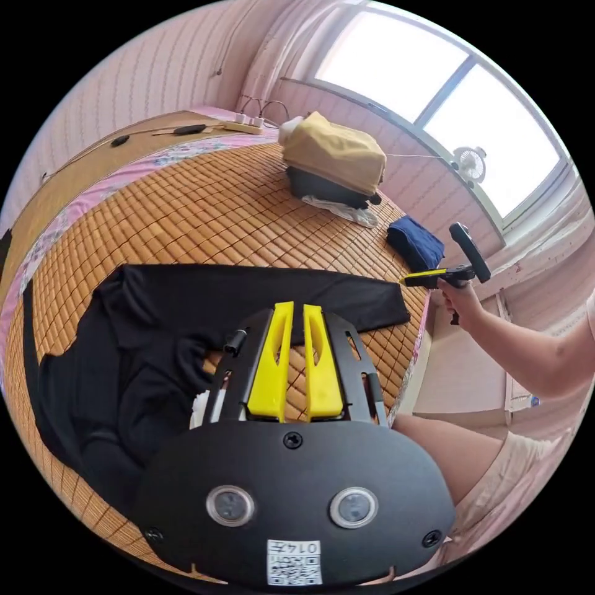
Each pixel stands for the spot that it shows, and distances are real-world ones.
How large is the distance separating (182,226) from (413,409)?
137.1 centimetres

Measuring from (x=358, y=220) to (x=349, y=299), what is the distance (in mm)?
256

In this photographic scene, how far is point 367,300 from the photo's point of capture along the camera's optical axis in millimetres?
334

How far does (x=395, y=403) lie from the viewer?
0.905 ft

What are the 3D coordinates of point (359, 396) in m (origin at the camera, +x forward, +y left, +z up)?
(0.063, -0.025, -0.038)

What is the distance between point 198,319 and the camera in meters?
0.21

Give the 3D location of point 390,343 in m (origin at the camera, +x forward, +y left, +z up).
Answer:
(0.324, -0.185, -0.079)

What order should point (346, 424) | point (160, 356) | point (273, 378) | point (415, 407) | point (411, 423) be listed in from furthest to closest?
point (415, 407), point (411, 423), point (160, 356), point (273, 378), point (346, 424)

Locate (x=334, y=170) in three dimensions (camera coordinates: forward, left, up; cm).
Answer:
(31.4, -7.7, 29.4)

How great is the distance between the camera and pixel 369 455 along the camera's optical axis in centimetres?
4.0

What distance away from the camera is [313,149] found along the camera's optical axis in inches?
11.38

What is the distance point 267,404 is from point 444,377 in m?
1.25

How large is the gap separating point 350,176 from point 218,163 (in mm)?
368

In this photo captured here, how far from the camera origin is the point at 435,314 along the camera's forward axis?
1262 mm

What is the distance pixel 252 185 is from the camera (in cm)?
36.9

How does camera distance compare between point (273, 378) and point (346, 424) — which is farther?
point (273, 378)

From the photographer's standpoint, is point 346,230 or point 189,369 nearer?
point 189,369

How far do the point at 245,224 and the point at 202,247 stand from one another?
0.316 feet

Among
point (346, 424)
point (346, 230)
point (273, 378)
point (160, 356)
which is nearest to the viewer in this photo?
point (346, 424)

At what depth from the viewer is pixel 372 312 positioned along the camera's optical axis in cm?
32.6

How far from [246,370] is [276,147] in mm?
786

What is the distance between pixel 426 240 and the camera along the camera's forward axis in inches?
19.16
